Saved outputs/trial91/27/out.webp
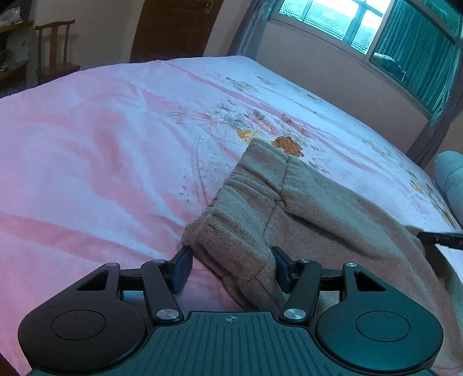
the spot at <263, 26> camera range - 47.7 inches
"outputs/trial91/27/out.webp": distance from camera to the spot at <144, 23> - 55.7 inches
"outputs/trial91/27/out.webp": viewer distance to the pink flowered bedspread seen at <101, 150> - 6.8 inches
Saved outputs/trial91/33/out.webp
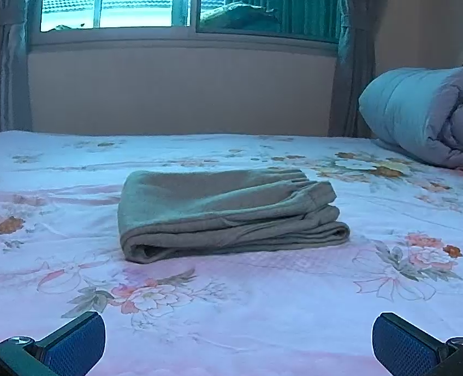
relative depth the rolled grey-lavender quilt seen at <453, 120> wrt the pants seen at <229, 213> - 22.7 inches
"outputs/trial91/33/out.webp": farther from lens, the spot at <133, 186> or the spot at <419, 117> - The spot at <419, 117>
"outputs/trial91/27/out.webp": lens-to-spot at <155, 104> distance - 10.9 inches
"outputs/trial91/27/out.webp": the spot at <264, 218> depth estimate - 6.0 inches
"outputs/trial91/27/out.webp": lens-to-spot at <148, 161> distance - 7.3 inches
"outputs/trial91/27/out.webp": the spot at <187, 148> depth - 8.8 inches
